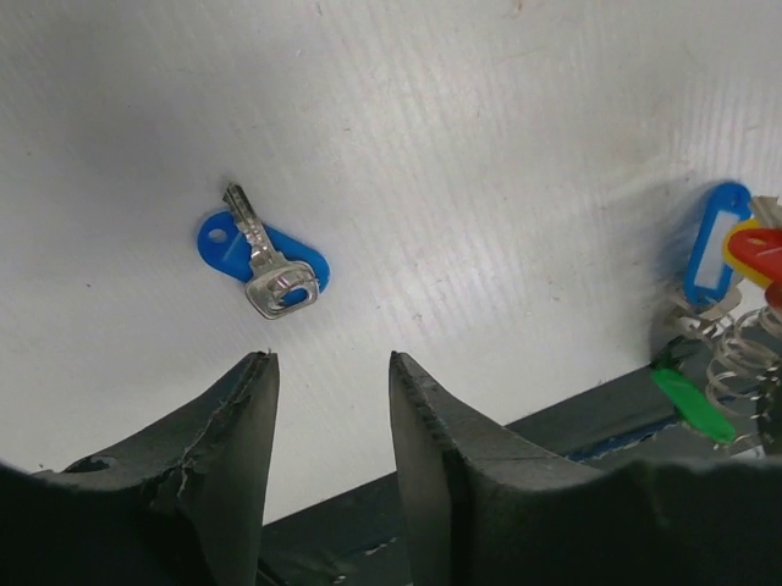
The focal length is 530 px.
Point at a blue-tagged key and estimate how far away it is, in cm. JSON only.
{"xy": [709, 274], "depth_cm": 20.8}
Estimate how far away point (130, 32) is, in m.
0.136
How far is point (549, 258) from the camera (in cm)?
20.8
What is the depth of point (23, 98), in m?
0.141
